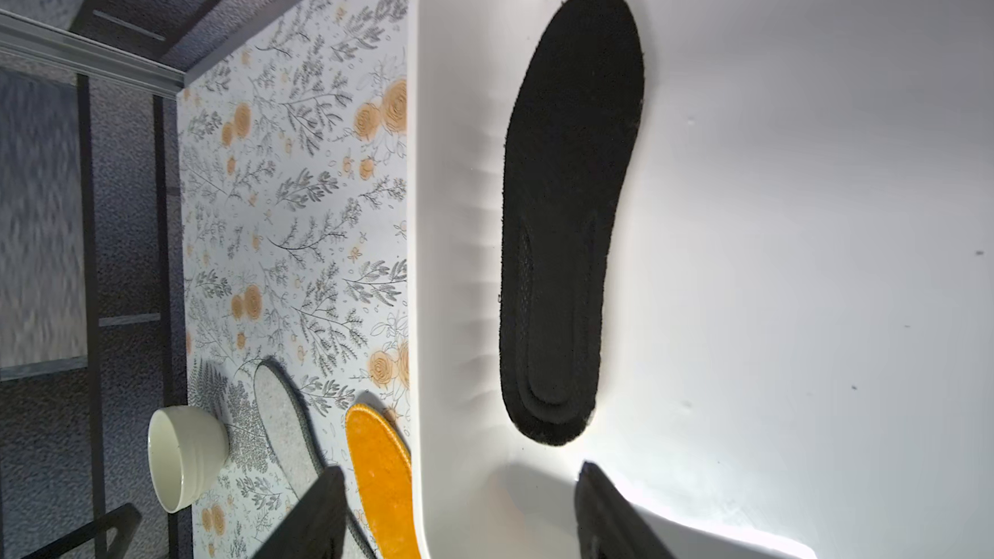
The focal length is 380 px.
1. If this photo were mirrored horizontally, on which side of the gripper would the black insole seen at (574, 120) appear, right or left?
left
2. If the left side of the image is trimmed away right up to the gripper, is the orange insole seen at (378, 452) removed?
yes
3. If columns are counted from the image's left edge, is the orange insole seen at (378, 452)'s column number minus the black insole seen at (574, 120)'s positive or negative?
negative
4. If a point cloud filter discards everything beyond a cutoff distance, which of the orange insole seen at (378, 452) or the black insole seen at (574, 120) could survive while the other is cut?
the black insole
